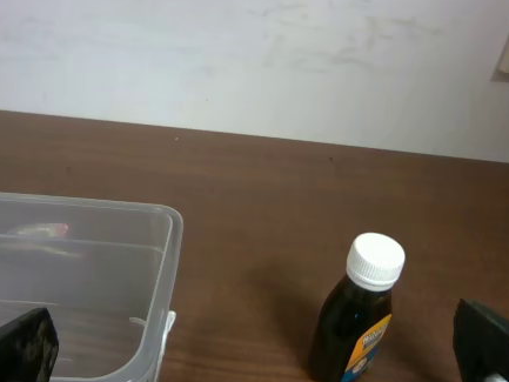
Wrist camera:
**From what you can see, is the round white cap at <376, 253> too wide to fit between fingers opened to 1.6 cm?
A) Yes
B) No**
A

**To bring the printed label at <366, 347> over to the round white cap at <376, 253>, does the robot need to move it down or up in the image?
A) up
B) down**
A

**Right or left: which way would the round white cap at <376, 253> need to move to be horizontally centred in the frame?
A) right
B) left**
B

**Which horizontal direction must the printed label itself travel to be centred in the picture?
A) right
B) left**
B

